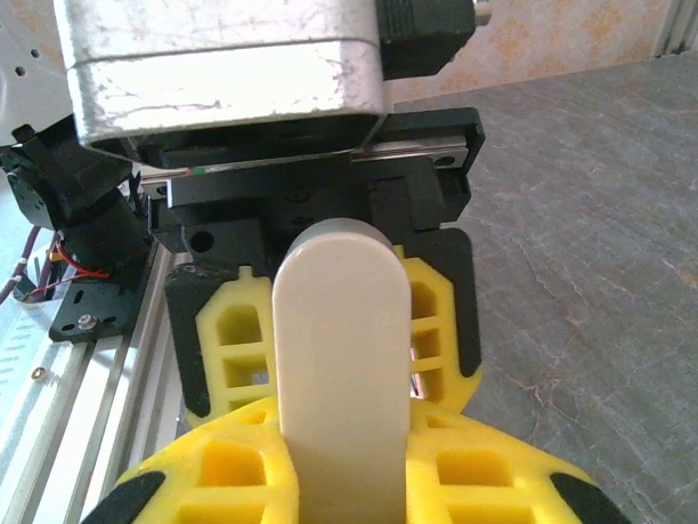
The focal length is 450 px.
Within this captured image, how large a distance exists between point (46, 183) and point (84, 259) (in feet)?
0.29

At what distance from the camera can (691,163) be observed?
434 millimetres

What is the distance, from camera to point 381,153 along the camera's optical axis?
0.412 ft

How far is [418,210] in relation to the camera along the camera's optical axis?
117mm

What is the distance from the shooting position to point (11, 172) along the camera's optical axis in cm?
32.9

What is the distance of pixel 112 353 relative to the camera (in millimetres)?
358

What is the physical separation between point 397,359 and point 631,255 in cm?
36.8

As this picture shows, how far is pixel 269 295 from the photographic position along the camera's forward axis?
0.371 feet

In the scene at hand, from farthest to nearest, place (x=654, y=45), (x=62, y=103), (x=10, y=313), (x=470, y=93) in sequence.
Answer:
(x=654, y=45) > (x=470, y=93) > (x=10, y=313) > (x=62, y=103)

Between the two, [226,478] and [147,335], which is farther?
[147,335]

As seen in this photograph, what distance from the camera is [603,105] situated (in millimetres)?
536

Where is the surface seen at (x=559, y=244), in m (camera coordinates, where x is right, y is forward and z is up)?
(0.181, 0.379, 0.015)

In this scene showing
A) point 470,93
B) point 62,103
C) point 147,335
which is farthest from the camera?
point 470,93

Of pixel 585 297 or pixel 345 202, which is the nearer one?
pixel 345 202

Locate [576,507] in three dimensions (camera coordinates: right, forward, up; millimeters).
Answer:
(29, 56, -31)

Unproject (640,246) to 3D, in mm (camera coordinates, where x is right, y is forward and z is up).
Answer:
(244, 366, 13)

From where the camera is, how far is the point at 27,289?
0.42 meters

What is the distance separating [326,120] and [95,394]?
13.59 inches

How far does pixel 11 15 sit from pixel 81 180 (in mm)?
112

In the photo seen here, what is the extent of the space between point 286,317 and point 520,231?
0.37m

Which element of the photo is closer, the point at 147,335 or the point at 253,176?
the point at 253,176

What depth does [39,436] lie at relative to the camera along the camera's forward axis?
0.31m

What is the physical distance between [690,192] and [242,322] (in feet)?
1.49
